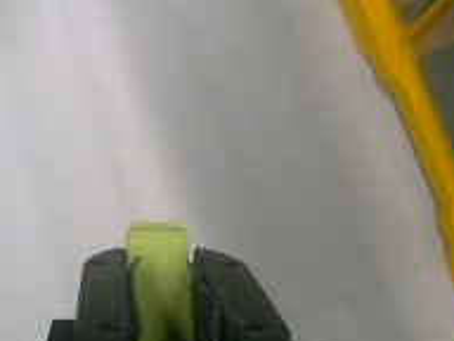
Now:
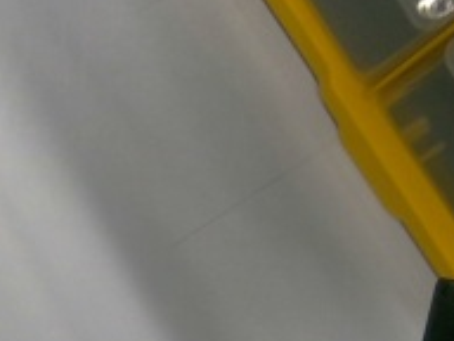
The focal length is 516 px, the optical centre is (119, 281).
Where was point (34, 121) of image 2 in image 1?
[184, 188]
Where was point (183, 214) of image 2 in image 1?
[293, 294]
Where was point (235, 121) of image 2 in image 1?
[356, 226]
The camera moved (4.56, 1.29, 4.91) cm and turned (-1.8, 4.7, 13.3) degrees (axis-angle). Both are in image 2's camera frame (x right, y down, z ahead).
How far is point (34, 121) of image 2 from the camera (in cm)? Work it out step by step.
Same point in image 1: (184, 188)
Lens distortion: small
With the camera's turn undone = (184, 188) rotated by (1.8, -4.7, -13.3) degrees = (117, 164)
Disparity in x = 117 - 34 = 83 px
Pixels from centre = 117 - 119 = -2 px
Depth = (focal length × move right - pixels from centre × move ahead) / disparity = (516 × 4.56 - (-2) × 4.91) / 83 = (2352.96 - (-9.82)) / 83 = 2362.78 / 83 = 28.5 cm
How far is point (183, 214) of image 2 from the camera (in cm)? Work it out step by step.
Same point in image 1: (293, 294)
Lens distortion: small
With the camera's turn undone = (293, 294) rotated by (1.8, -4.7, -13.3) degrees = (244, 243)
Disparity in x = 244 - 183 = 61 px
Pixels from centre = 244 - 119 = 125 px
Depth = (focal length × move right - pixels from centre × move ahead) / disparity = (516 × 4.56 - 125 × 4.91) / 61 = (2352.96 - 613.75) / 61 = 1739.21 / 61 = 28.5 cm
